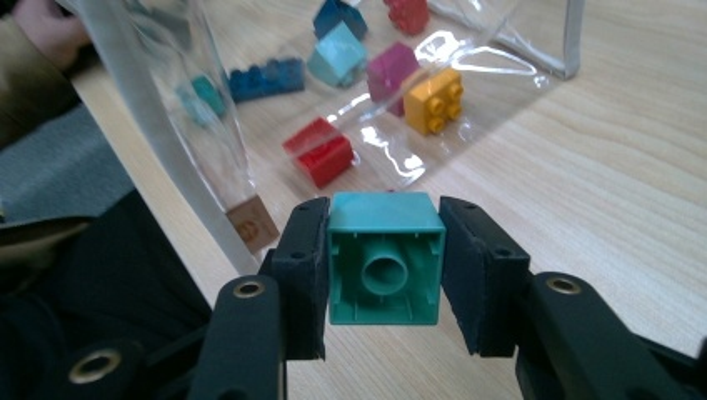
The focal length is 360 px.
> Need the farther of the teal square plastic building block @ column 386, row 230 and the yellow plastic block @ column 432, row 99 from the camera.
The yellow plastic block.
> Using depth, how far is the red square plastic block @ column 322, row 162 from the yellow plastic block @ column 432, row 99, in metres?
0.075 m.
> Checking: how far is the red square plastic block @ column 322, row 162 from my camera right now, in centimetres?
21.8 cm.
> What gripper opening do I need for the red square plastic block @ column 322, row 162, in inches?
1.2 in.
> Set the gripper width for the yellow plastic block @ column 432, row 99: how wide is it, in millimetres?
40 mm.
